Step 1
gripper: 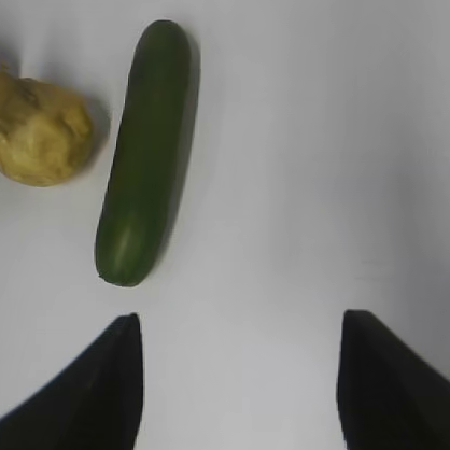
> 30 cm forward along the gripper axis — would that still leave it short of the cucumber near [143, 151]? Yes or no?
no
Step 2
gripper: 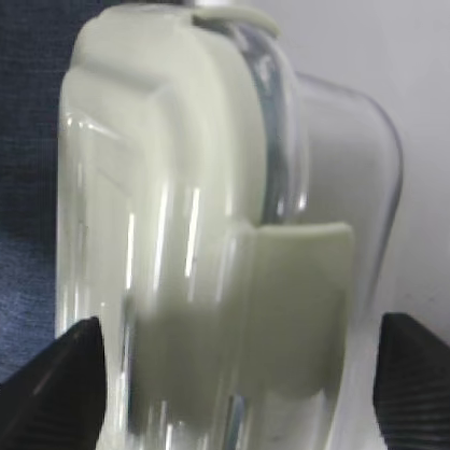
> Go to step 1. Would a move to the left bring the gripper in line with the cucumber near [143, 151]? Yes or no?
yes
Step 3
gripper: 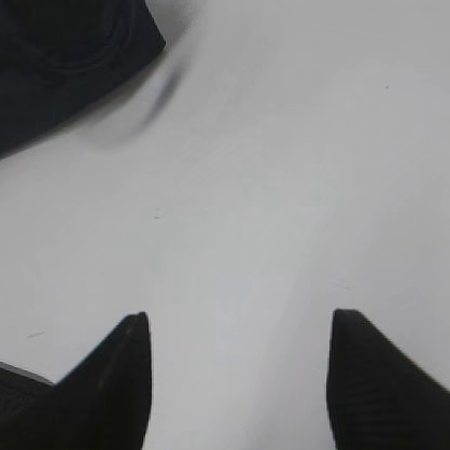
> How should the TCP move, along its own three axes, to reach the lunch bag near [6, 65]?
Travel 16.3 cm left, 2.8 cm up and 31.0 cm forward.
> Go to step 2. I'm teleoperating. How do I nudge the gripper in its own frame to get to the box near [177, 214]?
Should be 1.2 cm left, 3.7 cm up and 0.8 cm back.
